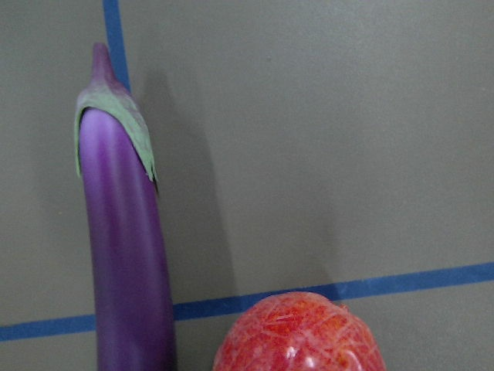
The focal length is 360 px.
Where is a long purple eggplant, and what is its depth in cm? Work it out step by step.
Location: (116, 164)
Edge pixels: (87, 211), (156, 204)
Size in the image = √((156 − 87)² + (211 − 204)²) = 69 px
Actual size ≈ 3.6 cm
Depth = focal length × actual size / size in the image = 360 × 3.6 / 69 = 18.8 cm
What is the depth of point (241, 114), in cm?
21.1
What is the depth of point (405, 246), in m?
0.199
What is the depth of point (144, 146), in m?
0.192
